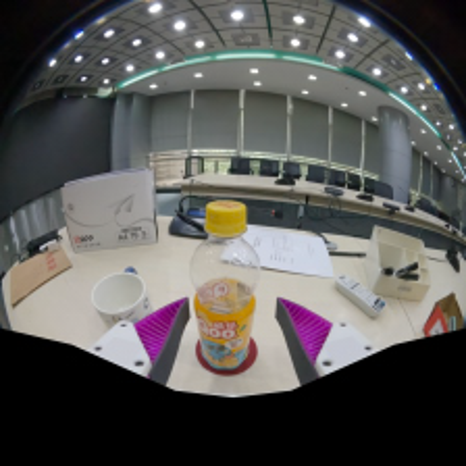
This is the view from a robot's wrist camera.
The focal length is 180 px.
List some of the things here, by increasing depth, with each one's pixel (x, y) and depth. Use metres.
plastic bottle: [225, 269]; 0.128 m
red round coaster: [252, 350]; 0.225 m
white cup: [119, 296]; 0.258 m
white box: [109, 209]; 0.423 m
white paper sheet: [300, 254]; 0.479 m
black office chair: [267, 167]; 4.235 m
black office chair: [315, 173]; 4.289 m
black office chair: [369, 184]; 4.322 m
black office chair: [338, 177]; 4.328 m
black office chair: [240, 165]; 4.375 m
black office chair: [354, 182]; 4.432 m
black office chair: [292, 169]; 4.562 m

